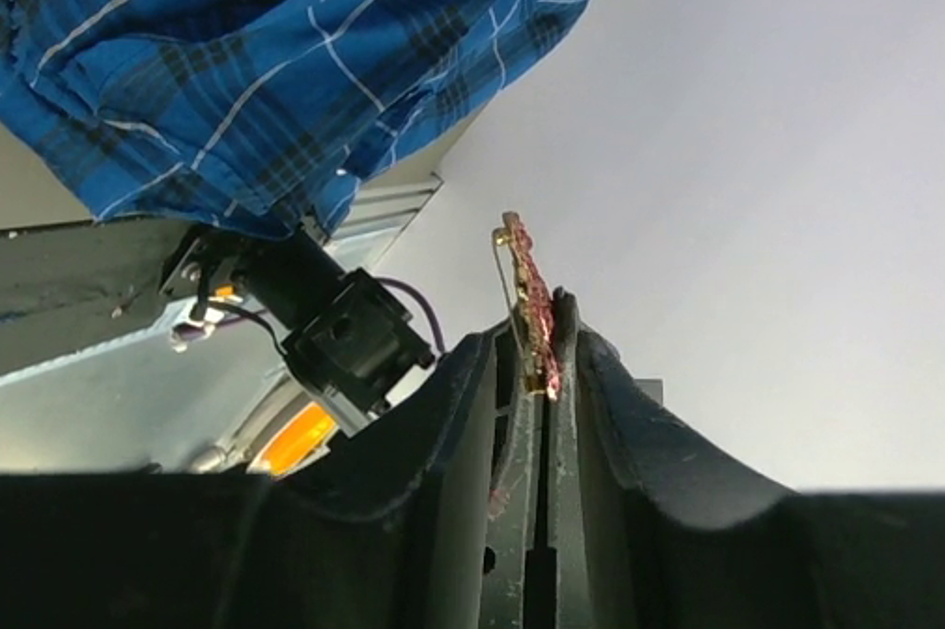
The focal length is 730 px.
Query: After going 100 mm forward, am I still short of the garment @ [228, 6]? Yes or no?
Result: Yes
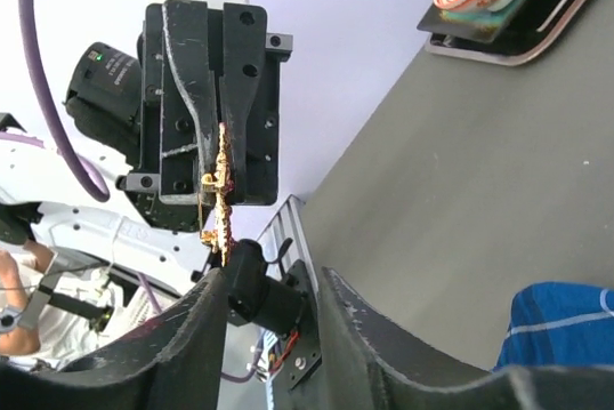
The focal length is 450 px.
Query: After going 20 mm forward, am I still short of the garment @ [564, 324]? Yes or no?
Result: Yes
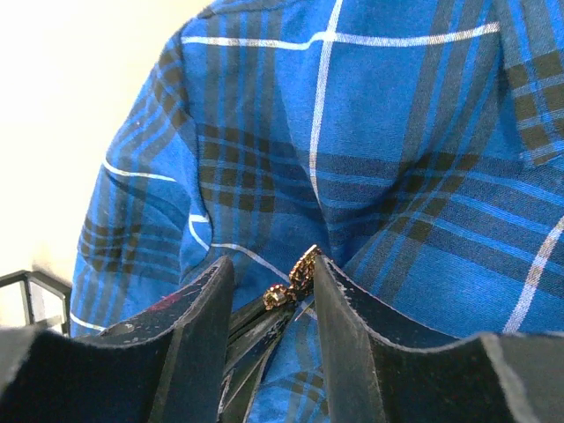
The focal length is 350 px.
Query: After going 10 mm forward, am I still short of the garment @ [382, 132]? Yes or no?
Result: Yes
